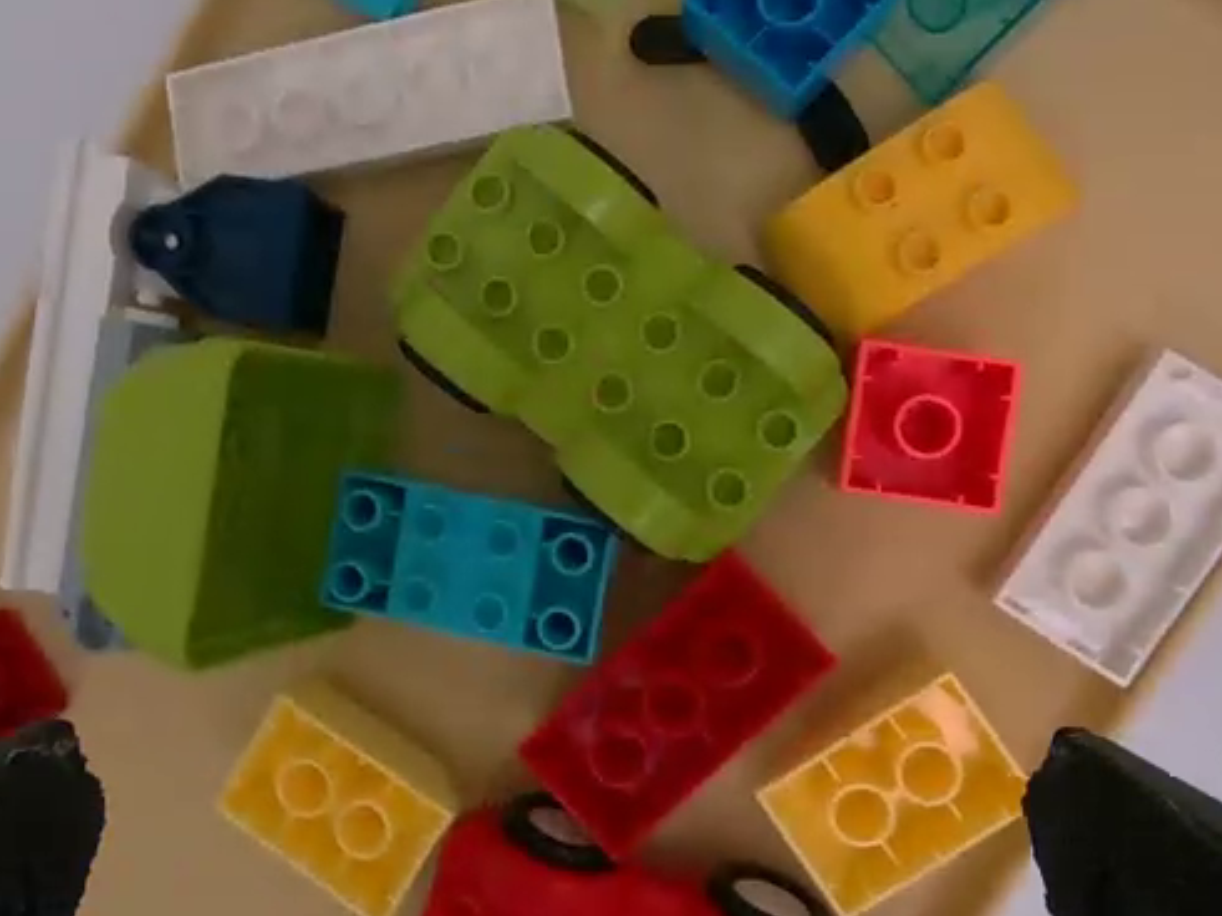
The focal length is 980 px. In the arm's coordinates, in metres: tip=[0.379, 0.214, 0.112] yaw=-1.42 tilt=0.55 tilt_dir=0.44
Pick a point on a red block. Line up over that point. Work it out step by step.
Red block: at (722, 660)
Spot straight below the gripper: (650, 628)
Gap right in the picture ≈ 0.015 m
Gap up in the picture ≈ -0.006 m
Picture right, in the arm's axes = (cos(yaw), sin(yaw)) = (cos(-1.42), sin(-1.42)) = (0.150, -0.989)
Picture up, in the arm's axes = (-sin(yaw), cos(yaw)) = (0.989, 0.150)
Move = gap right × picture right + gap up × picture up = 0.015 × (0.150, -0.989) + (-0.006) × (0.989, 0.150) = (-0.004, -0.016) m
Target = tip + move = (0.379, 0.214) + (-0.004, -0.016) = (0.375, 0.198) m
Distance to move = √((-0.004)² + (-0.016)²) = 0.016 m
Already lined up (within 0.02 m)? 0.016 < 0.02, so yes
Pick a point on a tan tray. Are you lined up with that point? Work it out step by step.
Tan tray: at (1175, 88)
Spot straight below the gripper: (650, 628)
Gap right in the picture ≈ 0.115 m
Gap up in the picture ≈ 0.117 m
Picture right, in the arm's axes = (cos(yaw), sin(yaw)) = (cos(-1.42), sin(-1.42)) = (0.150, -0.989)
Picture up, in the arm's axes = (-sin(yaw), cos(yaw)) = (0.989, 0.150)
Move = gap right × picture right + gap up × picture up = 0.115 × (0.150, -0.989) + 0.117 × (0.989, 0.150) = (0.133, -0.096) m
Target = tip + move = (0.379, 0.214) + (0.133, -0.096) = (0.512, 0.118) m
Distance to move = √(0.133² + (-0.096)²) = 0.164 m
Lined up (within 0.02 m)? 0.164 ≥ 0.02, so no
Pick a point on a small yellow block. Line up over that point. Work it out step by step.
Small yellow block: at (922, 780)
Spot straight below the gripper: (650, 628)
Gap right in the picture ≈ 0.055 m
Gap up in the picture ≈ -0.031 m
Picture right, in the arm's axes = (cos(yaw), sin(yaw)) = (cos(-1.42), sin(-1.42)) = (0.150, -0.989)
Picture up, in the arm's axes = (-sin(yaw), cos(yaw)) = (0.989, 0.150)
Move = gap right × picture right + gap up × picture up = 0.055 × (0.150, -0.989) + (-0.031) × (0.989, 0.150) = (-0.022, -0.059) m
Target = tip + move = (0.379, 0.214) + (-0.022, -0.059) = (0.357, 0.155) m
Distance to move = √((-0.022)² + (-0.059)²) = 0.063 m
Already lined up (within 0.02 m)? 0.063 ≥ 0.02, so no
